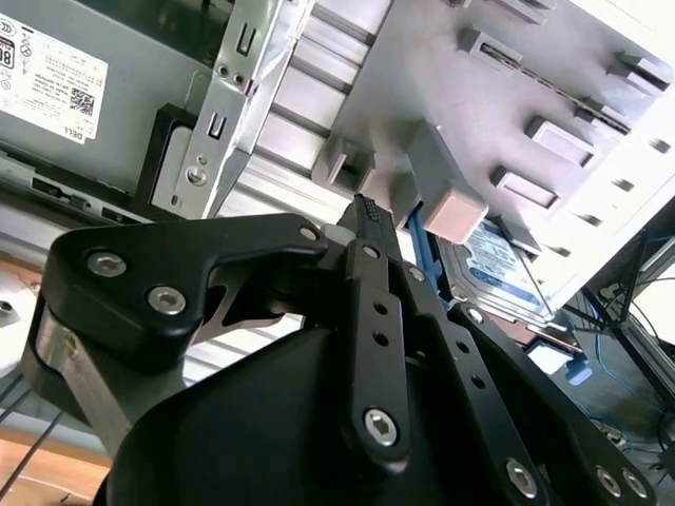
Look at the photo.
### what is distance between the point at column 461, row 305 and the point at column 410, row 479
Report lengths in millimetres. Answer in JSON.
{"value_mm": 61}

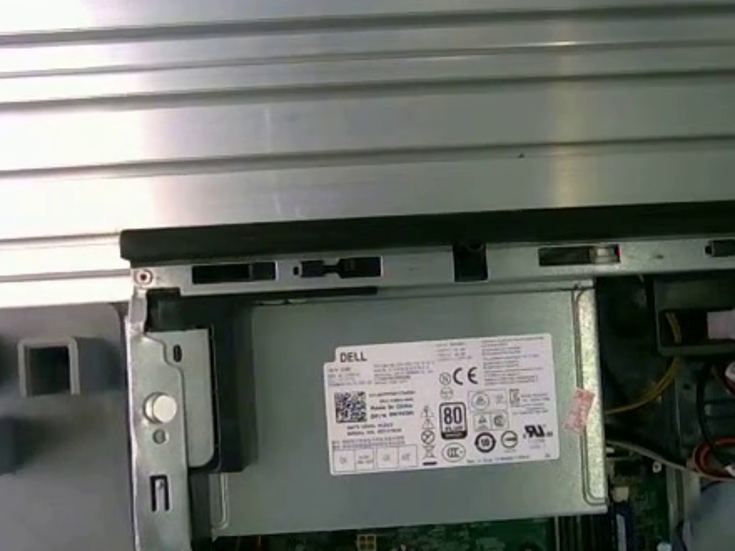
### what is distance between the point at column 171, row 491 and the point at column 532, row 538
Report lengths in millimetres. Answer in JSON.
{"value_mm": 230}

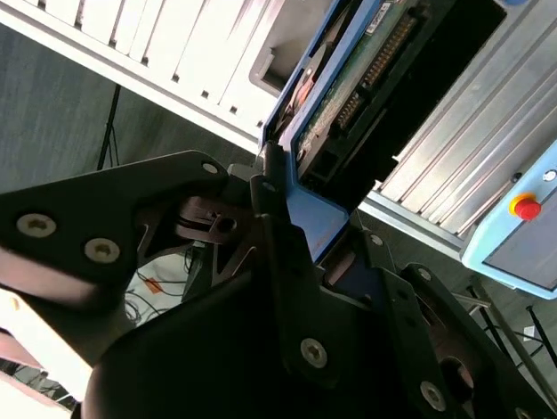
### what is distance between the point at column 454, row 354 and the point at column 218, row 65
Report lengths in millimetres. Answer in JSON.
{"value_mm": 408}

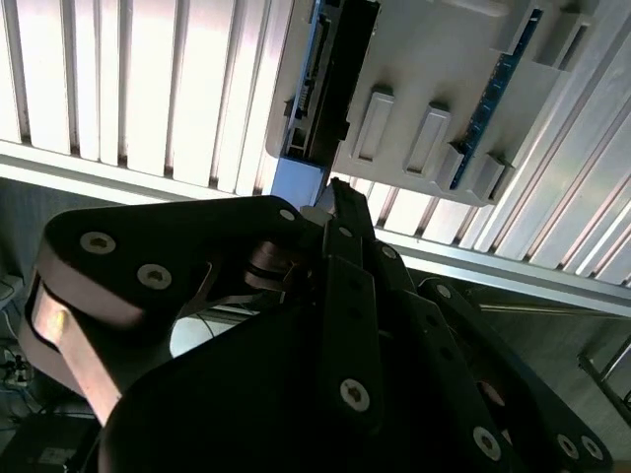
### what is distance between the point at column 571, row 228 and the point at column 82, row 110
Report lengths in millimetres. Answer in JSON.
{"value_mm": 449}

